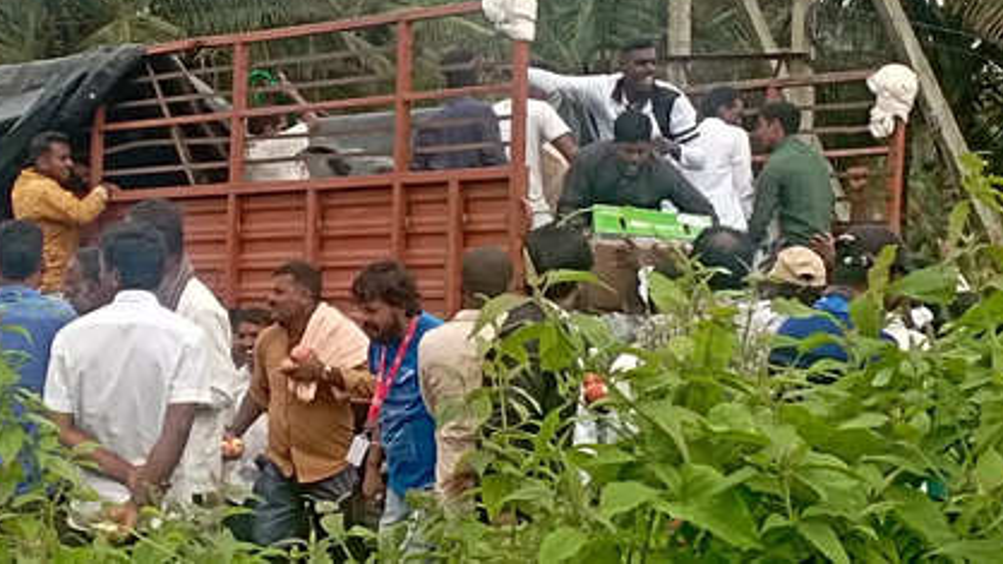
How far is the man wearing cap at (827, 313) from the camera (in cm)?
657.8
